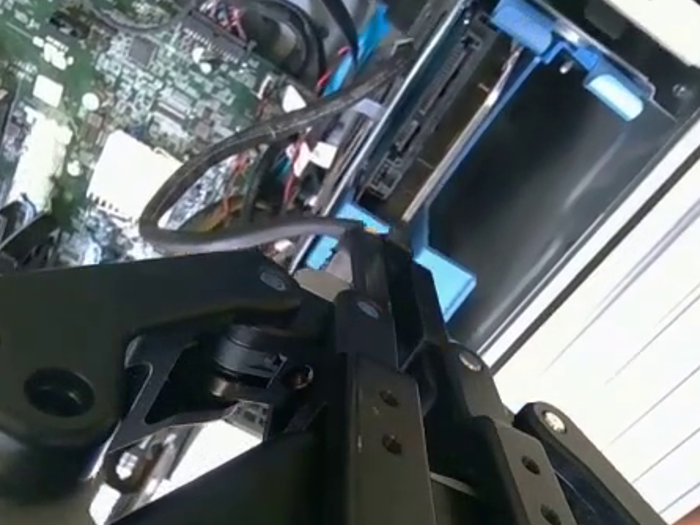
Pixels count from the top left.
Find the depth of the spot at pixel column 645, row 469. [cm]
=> ~42.9 cm
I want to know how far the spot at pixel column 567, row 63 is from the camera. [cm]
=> ~19.7 cm
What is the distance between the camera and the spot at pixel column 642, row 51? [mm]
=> ~165 mm
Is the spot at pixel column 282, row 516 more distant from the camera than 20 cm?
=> no
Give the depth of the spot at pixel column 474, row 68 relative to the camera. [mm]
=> ~177 mm
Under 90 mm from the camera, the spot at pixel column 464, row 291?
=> no
